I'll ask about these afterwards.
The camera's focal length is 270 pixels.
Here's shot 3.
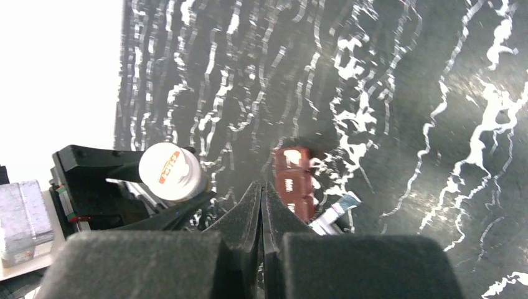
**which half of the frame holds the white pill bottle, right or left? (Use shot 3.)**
left

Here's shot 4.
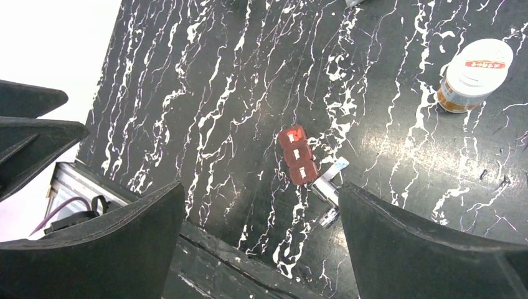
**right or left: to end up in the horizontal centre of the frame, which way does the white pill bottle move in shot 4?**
left

